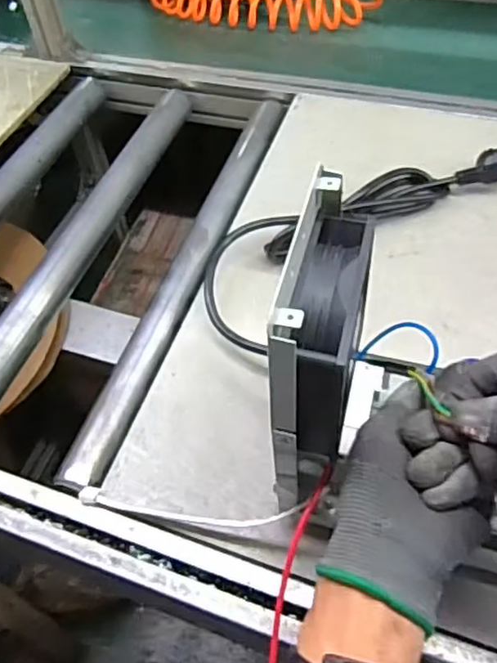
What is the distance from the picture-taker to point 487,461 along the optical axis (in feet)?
1.182

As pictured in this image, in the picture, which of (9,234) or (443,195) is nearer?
(443,195)

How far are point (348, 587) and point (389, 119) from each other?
0.622m

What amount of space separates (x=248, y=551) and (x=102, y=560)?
0.363 ft

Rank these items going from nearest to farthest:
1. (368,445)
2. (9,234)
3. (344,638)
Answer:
(344,638)
(368,445)
(9,234)

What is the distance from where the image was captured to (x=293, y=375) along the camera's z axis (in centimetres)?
32.8

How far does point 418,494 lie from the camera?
36.8cm

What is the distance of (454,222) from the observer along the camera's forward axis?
664 millimetres

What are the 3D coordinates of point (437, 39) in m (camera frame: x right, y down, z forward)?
(0.293, -0.455, 0.888)

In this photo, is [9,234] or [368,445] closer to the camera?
[368,445]

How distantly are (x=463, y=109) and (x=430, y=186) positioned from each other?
0.184m

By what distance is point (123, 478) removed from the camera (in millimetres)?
525

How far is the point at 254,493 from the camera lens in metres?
0.509

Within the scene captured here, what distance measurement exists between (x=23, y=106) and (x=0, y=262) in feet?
0.807

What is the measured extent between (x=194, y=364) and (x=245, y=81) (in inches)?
20.01

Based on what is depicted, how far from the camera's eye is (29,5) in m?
0.861

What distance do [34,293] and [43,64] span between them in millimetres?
472

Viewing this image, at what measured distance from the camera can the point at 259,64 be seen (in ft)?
2.898

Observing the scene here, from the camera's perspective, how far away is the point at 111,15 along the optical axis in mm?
1138

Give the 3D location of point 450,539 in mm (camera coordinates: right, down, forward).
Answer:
(113, 113, 363)

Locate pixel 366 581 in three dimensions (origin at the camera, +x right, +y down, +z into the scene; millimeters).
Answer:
(64, 132, 355)

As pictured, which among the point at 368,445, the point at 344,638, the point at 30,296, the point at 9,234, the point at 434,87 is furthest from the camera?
the point at 9,234
